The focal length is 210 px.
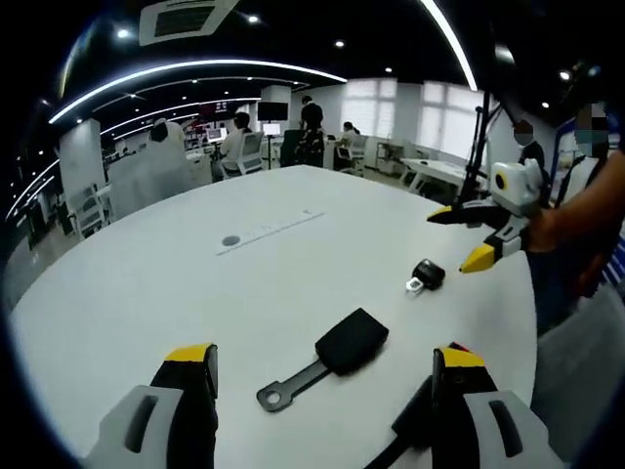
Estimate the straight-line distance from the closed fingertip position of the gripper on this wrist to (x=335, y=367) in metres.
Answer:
0.100

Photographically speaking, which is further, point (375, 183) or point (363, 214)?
point (375, 183)

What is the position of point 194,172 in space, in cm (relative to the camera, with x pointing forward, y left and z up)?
(230.1, 176.9, 108.3)

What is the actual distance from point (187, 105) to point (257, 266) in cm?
667.5

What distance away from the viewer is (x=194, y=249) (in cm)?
38.9

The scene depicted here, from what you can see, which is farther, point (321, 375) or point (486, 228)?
point (486, 228)

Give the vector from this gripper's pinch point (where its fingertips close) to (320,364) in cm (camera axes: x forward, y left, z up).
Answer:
(9.0, 0.6, -6.7)

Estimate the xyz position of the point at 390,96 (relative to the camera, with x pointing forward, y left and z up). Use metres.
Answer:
(3.146, -1.337, 3.112)

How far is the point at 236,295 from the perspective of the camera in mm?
291

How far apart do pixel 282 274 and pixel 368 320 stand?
0.555 ft

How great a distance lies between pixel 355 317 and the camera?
9.16 inches

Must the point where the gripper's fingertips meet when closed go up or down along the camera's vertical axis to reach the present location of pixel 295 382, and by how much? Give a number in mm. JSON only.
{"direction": "down", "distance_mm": 80}

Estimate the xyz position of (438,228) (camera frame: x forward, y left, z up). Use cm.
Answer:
(51.3, -32.3, 6.4)

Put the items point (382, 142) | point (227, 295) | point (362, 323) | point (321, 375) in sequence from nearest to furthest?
point (321, 375), point (362, 323), point (227, 295), point (382, 142)

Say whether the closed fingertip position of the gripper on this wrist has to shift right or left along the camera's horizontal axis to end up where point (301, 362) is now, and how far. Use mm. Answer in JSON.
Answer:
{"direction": "left", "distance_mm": 29}

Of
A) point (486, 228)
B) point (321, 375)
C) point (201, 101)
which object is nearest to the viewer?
point (321, 375)

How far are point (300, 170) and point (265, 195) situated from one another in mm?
446

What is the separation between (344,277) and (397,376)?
0.182m

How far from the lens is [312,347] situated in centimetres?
22.8

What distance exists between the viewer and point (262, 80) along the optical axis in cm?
400.3

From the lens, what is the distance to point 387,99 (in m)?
3.212

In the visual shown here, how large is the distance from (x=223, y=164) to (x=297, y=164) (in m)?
1.029

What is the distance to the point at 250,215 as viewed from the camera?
20.88 inches

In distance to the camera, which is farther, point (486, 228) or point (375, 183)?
point (375, 183)

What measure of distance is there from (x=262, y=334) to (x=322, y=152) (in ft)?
9.970

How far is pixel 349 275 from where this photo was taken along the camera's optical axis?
1.120 ft

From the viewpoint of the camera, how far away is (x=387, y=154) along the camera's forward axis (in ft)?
11.887
